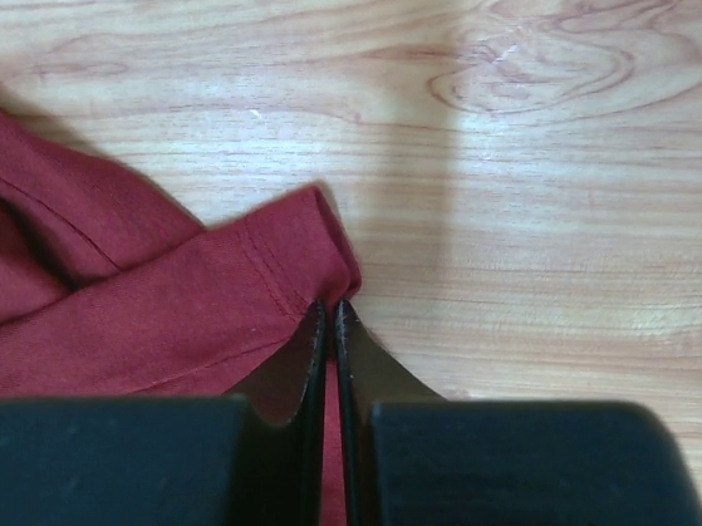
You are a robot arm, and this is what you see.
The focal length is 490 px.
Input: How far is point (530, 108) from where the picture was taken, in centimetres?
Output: 11.8 cm.
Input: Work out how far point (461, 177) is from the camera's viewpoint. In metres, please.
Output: 0.127 m.
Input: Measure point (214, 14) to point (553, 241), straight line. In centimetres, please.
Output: 10.5 cm.
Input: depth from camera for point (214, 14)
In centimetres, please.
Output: 11.5 cm.
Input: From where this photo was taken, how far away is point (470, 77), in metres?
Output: 0.116 m.
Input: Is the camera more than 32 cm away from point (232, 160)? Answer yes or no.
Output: No.
